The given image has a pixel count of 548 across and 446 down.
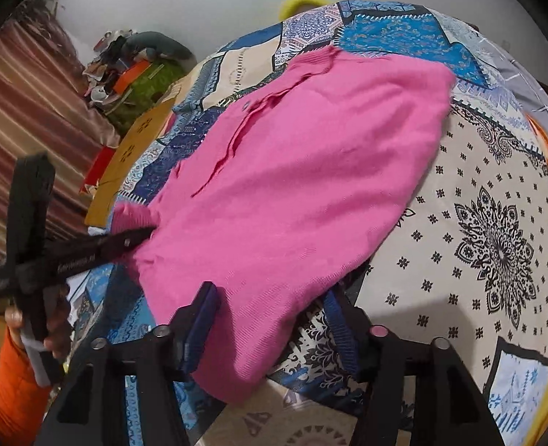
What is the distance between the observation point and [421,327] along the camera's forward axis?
89 mm

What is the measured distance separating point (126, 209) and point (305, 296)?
17.8 cm

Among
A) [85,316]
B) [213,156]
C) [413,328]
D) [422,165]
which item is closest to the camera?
[413,328]

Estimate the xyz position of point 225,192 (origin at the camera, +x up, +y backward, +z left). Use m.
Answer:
(0.021, -0.154, 0.034)

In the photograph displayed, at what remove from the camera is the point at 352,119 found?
14.0 centimetres

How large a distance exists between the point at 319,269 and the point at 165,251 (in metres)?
0.118

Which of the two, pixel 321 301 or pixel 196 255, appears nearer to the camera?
pixel 321 301

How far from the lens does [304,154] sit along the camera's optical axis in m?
0.139

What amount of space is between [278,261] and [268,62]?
471mm

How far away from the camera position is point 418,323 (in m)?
0.091

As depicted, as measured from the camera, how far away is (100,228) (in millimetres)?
546

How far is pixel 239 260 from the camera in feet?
0.429

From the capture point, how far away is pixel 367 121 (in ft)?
0.441

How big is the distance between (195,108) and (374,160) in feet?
1.485

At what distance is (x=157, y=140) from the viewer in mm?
432

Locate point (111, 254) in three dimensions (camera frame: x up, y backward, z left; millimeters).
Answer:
(-23, -141, 127)

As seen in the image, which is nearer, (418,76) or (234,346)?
(234,346)

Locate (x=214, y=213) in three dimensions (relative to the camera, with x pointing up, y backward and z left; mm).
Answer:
(7, -156, 42)

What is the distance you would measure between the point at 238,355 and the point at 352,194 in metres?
0.109

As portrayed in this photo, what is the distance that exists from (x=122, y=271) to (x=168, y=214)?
0.102 m

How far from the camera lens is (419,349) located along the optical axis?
2.48 inches

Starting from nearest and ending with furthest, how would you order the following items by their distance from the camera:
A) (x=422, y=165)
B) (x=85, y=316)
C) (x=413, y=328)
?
1. (x=413, y=328)
2. (x=422, y=165)
3. (x=85, y=316)
